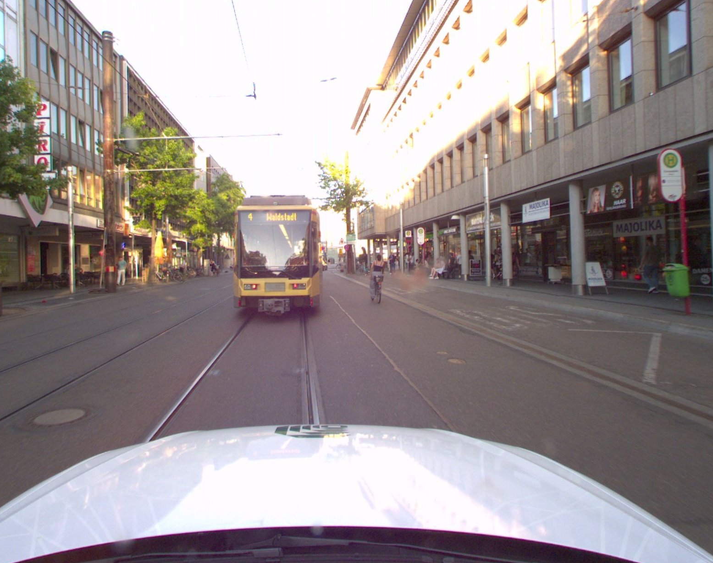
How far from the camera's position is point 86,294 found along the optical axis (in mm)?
19558

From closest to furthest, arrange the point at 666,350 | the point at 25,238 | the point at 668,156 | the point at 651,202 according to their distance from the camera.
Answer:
the point at 666,350, the point at 668,156, the point at 651,202, the point at 25,238

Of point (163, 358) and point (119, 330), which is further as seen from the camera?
point (119, 330)

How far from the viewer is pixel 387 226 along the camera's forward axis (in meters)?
44.9

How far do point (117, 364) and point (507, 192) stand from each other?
17279 millimetres

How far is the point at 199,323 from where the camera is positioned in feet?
35.5

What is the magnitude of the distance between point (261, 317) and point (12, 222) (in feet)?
50.9

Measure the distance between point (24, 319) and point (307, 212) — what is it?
8440 mm

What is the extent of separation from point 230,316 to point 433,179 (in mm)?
21843

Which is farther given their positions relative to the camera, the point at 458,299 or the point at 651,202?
the point at 458,299

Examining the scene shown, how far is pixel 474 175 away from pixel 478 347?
17.7 meters

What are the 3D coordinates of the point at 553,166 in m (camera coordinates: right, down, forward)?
(6.77, -4.03, 16.29)

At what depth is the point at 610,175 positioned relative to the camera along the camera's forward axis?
15132 mm

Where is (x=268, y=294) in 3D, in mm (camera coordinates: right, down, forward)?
(-2184, 298, 10570)

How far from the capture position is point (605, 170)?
14.1 meters

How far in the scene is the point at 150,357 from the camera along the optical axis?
7.04m

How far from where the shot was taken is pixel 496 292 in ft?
56.0

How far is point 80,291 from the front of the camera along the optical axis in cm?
2103

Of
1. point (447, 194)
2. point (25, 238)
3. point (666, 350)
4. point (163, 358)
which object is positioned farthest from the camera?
point (447, 194)

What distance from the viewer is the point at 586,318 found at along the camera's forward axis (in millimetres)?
11132

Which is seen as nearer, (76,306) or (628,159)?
(628,159)

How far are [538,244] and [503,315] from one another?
15935mm

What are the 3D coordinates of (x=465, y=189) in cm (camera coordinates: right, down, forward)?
(563, -485, 2425)
